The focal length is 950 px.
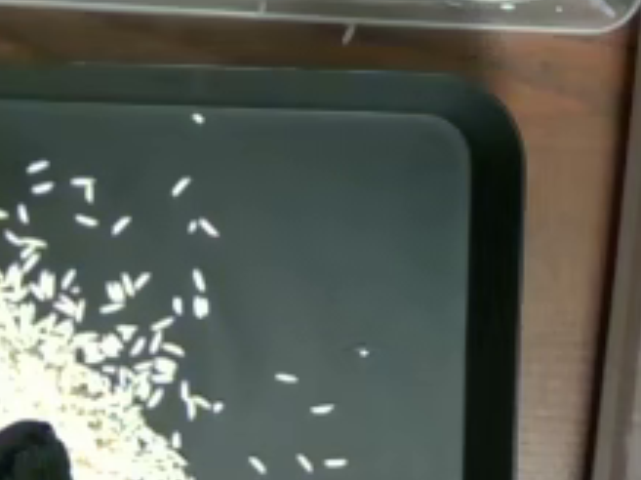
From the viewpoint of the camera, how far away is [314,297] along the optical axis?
30.3 centimetres

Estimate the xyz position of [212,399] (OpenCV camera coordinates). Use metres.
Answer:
(-0.032, 0.048, 0.307)

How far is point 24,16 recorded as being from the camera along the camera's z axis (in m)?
0.302

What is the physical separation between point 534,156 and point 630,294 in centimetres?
5.4

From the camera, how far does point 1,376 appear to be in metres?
0.308

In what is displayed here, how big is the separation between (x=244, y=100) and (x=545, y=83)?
9.6 centimetres

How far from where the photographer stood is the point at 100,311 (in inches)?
12.04

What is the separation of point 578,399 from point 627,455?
24 mm

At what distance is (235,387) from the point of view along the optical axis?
12.06 inches

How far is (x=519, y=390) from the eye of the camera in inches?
12.00

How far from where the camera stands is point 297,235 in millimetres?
302

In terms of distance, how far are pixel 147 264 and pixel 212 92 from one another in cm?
5.6

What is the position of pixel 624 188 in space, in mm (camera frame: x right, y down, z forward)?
(98, -16, 298)

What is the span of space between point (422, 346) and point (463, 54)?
3.68 inches

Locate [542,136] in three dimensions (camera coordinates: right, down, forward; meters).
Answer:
(0.072, -0.033, 0.298)

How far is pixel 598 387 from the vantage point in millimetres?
303

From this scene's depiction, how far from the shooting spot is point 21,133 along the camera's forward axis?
0.303m

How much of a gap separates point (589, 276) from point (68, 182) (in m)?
0.165
